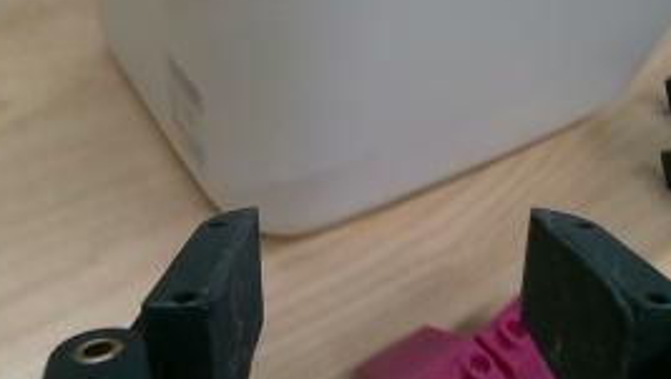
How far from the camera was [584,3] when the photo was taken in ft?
0.637

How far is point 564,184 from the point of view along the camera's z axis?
0.270 meters

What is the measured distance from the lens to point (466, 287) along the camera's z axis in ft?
0.709

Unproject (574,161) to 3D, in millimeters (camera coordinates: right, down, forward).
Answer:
(124, -14, 283)

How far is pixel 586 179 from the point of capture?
0.276 metres

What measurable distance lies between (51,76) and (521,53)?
0.670 ft

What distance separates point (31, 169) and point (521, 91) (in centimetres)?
19.7

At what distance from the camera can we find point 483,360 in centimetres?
16.0

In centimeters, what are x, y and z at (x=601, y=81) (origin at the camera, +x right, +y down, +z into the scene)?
(12.8, -5.2, 26.4)

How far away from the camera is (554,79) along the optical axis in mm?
230

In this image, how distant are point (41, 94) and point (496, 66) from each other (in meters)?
0.193

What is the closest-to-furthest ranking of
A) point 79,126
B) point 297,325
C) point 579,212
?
point 297,325 < point 79,126 < point 579,212

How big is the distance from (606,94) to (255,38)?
0.699 ft

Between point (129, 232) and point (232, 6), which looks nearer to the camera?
point (232, 6)

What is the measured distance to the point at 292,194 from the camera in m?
0.184

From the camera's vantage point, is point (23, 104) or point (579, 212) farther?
point (579, 212)

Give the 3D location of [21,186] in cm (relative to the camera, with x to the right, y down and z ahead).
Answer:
(-12.0, -0.1, 20.8)

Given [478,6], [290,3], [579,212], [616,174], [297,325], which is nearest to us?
[290,3]

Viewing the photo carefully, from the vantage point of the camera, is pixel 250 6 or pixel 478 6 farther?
pixel 478 6

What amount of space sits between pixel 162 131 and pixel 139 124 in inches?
0.42

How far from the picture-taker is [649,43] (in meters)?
0.264

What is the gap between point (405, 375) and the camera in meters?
0.159
